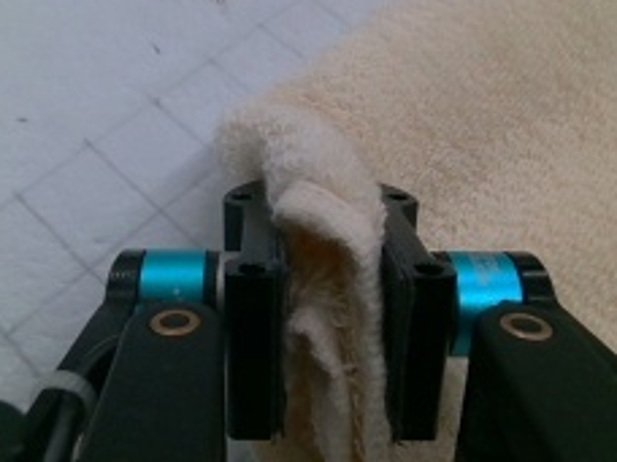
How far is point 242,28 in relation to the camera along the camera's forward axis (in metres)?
0.16

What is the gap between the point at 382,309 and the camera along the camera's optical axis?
91mm

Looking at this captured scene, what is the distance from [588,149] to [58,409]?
0.14 metres

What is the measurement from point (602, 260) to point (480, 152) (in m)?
0.04

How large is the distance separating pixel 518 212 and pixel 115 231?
0.287 feet

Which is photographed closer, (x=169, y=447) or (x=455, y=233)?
(x=169, y=447)

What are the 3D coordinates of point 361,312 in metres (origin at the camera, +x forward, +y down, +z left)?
(0.091, 0.012, -0.008)

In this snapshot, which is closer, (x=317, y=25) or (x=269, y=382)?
(x=269, y=382)

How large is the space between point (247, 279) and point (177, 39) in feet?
0.32

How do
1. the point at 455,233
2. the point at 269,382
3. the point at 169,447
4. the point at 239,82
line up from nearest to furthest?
the point at 169,447, the point at 269,382, the point at 455,233, the point at 239,82

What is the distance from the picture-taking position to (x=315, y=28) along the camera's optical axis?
162 mm

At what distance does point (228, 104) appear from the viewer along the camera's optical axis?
144 mm

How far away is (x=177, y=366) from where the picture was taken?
0.06 m

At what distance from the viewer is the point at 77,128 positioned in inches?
5.20

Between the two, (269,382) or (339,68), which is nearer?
(269,382)

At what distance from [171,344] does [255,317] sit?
0.047 feet

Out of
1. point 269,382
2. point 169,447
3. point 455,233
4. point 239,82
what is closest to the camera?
point 169,447

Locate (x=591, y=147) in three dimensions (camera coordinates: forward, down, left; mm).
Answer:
(158, -22, -73)

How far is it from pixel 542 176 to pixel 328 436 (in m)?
0.09

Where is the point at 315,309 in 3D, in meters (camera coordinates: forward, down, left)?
(0.093, 0.012, -0.001)

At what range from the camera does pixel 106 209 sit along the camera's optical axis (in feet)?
0.41

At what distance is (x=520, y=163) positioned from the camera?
14.7 cm

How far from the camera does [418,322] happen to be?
83 millimetres
